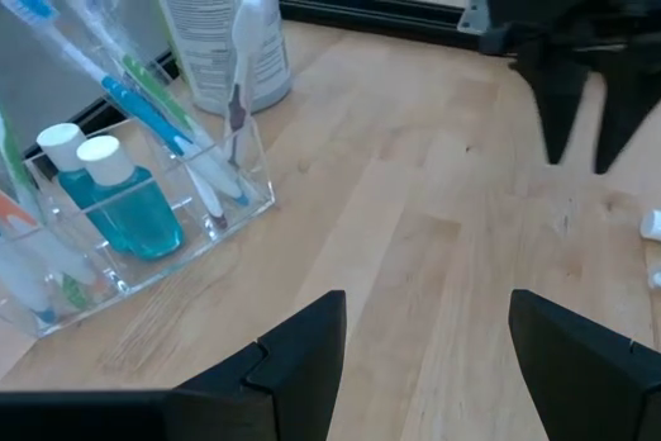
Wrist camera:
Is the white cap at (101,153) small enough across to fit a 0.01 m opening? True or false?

false

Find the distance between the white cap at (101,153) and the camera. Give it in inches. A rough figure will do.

Estimated at 9 in.

